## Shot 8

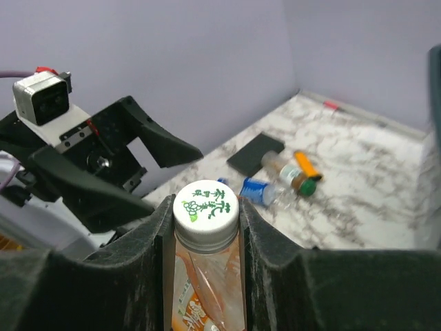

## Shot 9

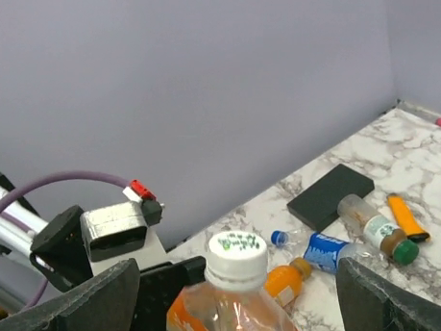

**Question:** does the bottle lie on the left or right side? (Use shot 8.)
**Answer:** right

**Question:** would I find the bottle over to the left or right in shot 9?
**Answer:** right

